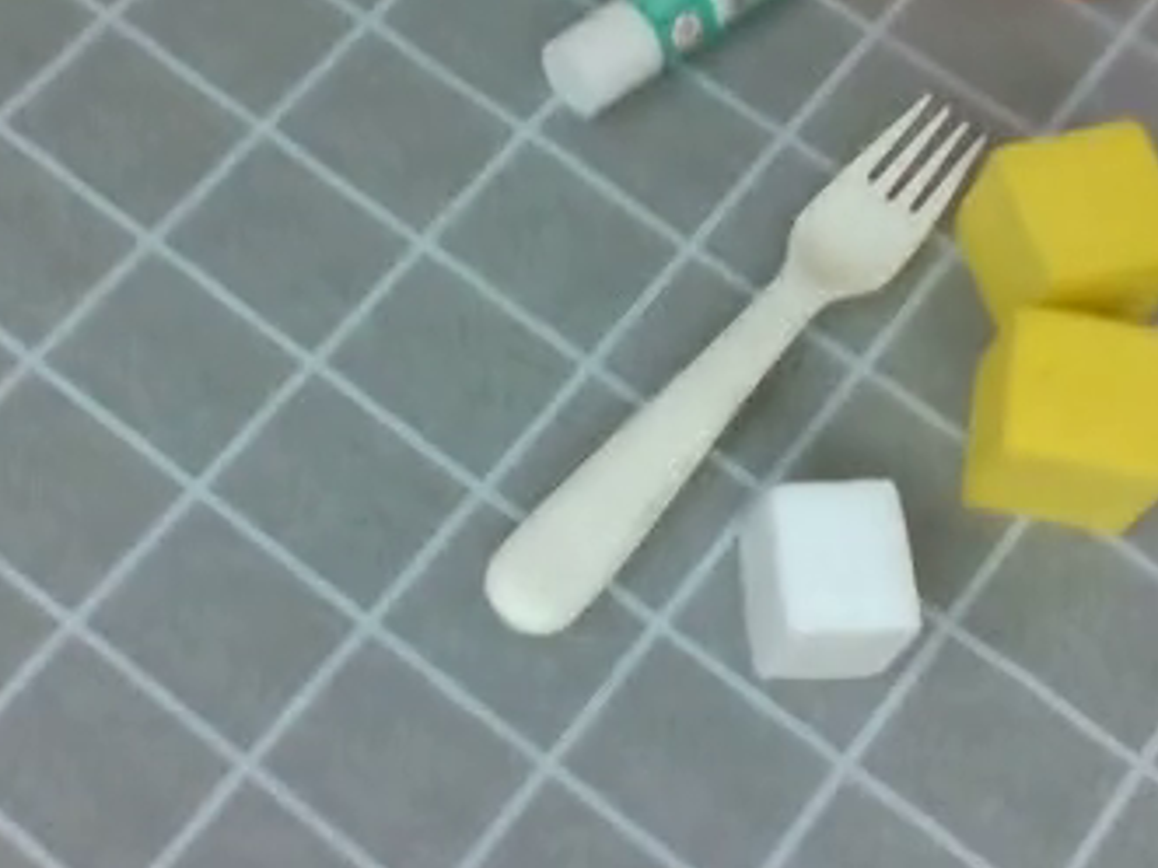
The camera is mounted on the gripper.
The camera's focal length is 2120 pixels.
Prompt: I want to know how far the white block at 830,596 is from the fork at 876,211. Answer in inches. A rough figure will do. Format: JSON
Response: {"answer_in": 4}

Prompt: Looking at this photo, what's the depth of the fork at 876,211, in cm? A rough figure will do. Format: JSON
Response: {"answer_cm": 49}

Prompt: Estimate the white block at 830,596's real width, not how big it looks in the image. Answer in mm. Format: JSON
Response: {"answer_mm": 36}

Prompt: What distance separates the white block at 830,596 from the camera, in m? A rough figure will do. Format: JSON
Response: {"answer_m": 0.41}

